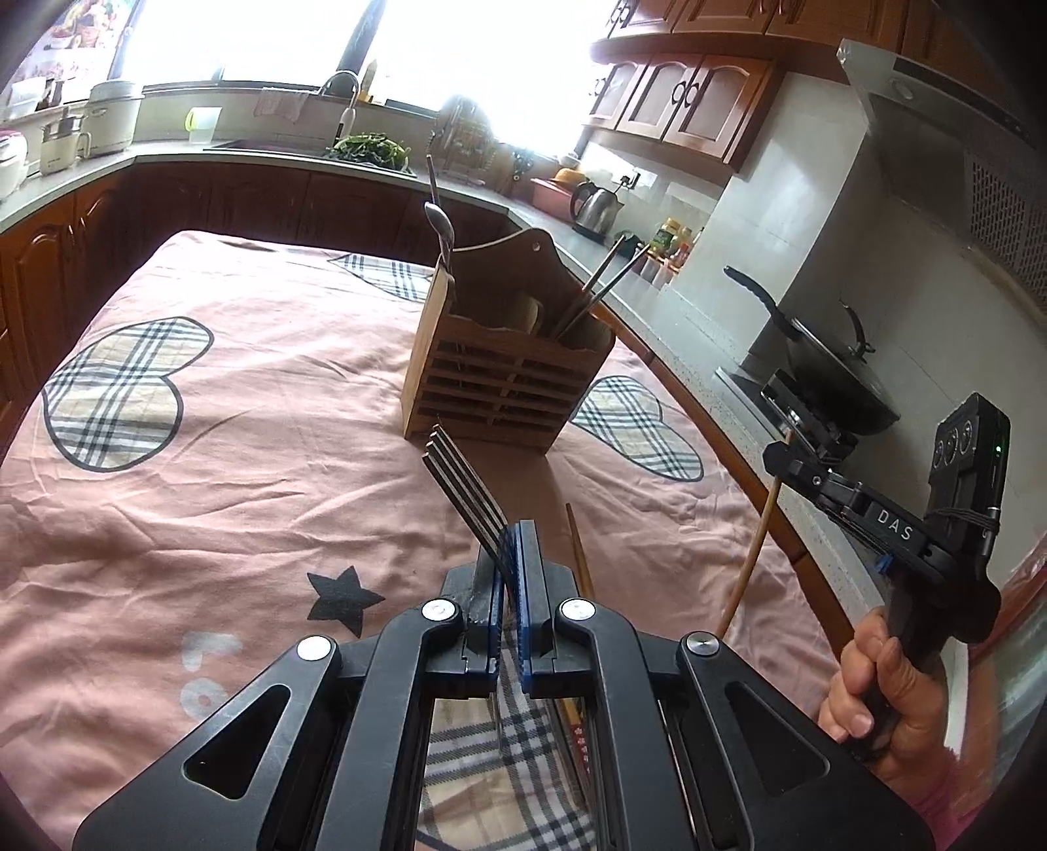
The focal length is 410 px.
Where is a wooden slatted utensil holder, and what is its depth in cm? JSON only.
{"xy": [489, 374], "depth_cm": 31.3}
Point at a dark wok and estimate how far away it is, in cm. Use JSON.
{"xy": [830, 370], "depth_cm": 55.5}
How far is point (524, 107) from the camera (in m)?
1.606
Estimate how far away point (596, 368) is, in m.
0.335
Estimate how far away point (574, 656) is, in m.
0.068
